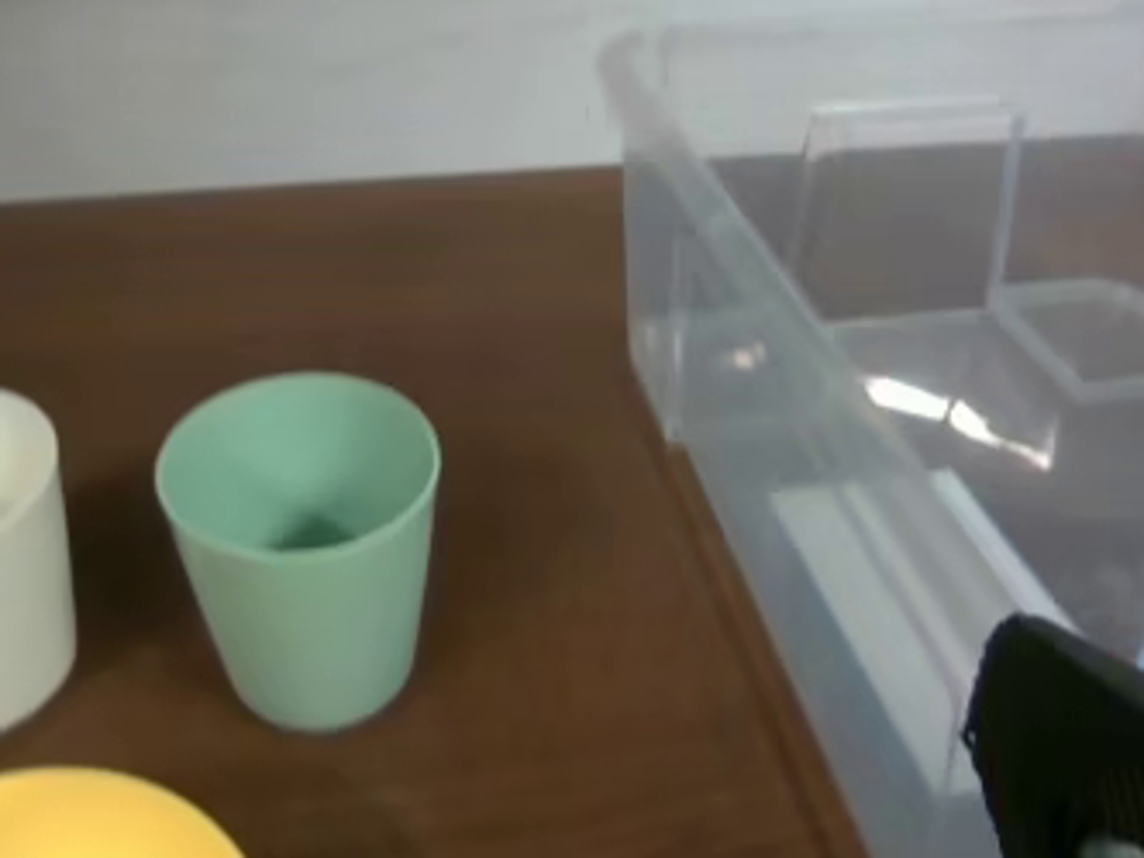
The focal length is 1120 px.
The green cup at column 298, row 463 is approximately 67 mm in width.
